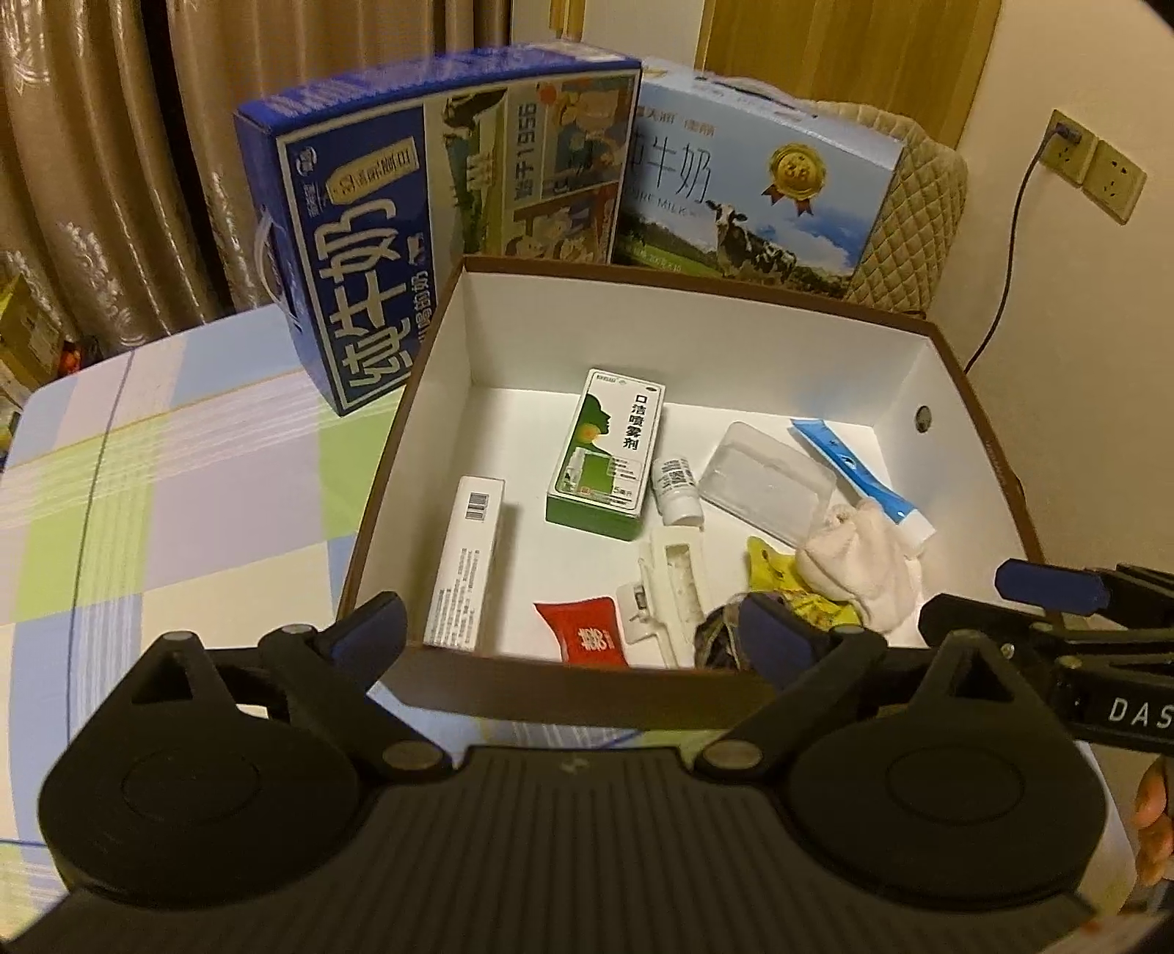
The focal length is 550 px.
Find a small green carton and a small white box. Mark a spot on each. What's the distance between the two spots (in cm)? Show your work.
Small green carton: pixel (601, 478), depth ≈ 33.0 cm
Small white box: pixel (454, 617), depth ≈ 26.0 cm
Difference in the image plane ≈ 10.1 cm
Depth difference = 33.0 - 26.0 = 7.0 cm
Distance = sqrt(difference in the image plane^2 + depth difference^2) = sqrt(10.1^2 + 7.0^2) = 12.3 cm
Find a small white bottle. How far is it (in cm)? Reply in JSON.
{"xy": [674, 488], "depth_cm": 33.8}
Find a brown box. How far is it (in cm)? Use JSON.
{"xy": [515, 336], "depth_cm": 37.2}
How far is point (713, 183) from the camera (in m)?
0.406
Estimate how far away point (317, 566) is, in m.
0.312
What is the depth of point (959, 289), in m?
0.694
